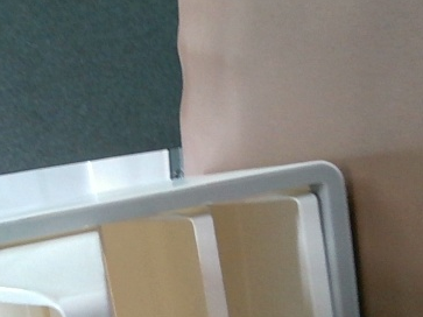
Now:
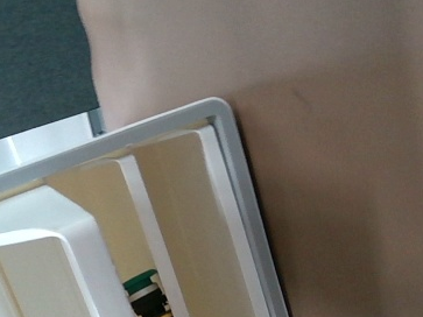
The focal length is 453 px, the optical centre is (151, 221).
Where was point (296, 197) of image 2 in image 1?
[419, 309]
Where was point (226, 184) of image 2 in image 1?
[321, 269]
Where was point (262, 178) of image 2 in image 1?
[371, 272]
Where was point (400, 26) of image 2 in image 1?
out of view
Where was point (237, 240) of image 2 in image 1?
out of view
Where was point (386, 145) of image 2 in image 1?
out of view
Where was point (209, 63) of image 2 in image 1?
[322, 118]
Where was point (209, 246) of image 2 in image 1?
out of view
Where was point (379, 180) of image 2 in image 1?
out of view
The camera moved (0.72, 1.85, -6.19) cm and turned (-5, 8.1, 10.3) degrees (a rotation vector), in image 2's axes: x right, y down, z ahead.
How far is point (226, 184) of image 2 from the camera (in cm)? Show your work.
In image 1: (321, 269)
Lens distortion: small
Without the rotation = (321, 269) rotated by (5, -8.1, -10.3) degrees = (253, 204)
Parallax in x = 253 - 226 = 27 px
Pixels from centre = 253 - 151 = 102 px
Depth = (focal length * move right - pixels from centre * move ahead) / parallax = (453 * 0.72 - 102 * (-6.19)) / 27 = (326.16 - (-631.38)) / 27 = 957.54 / 27 = 35.5 cm
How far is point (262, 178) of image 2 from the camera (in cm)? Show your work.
In image 1: (371, 272)
Lens distortion: small
Without the rotation = (371, 272) rotated by (5, -8.1, -10.3) degrees = (298, 198)
Parallax in x = 298 - 262 = 36 px
Pixels from centre = 298 - 151 = 147 px
Depth = (focal length * move right - pixels from centre * move ahead) / parallax = (453 * 0.72 - 147 * (-6.19)) / 36 = (326.16 - (-909.93)) / 36 = 1236.09 / 36 = 34.3 cm
